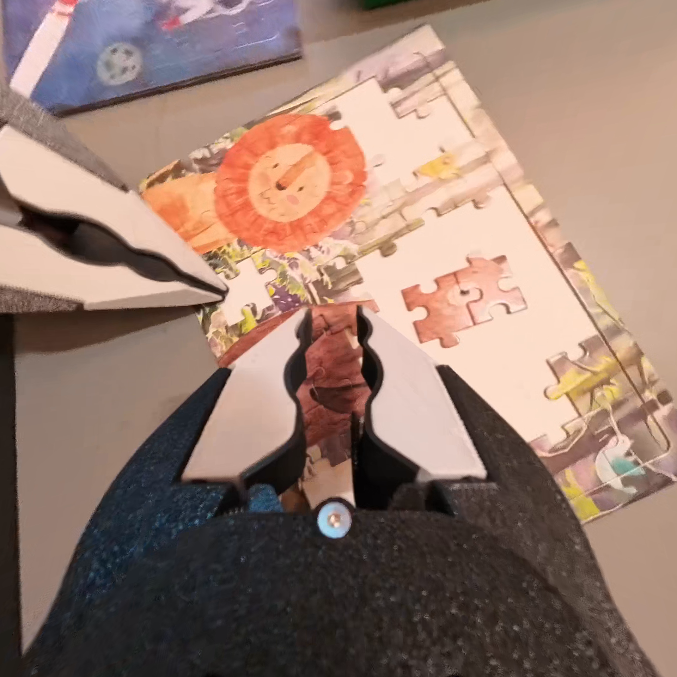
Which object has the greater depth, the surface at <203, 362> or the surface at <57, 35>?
The surface at <57, 35>
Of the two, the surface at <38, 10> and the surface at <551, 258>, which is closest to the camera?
The surface at <551, 258>
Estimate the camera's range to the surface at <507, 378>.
Roughly 16.0 cm
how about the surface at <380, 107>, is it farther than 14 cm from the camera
Yes
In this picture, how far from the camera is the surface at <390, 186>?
Roughly 17.6 cm
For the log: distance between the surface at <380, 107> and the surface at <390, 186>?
Roughly 5.4 cm
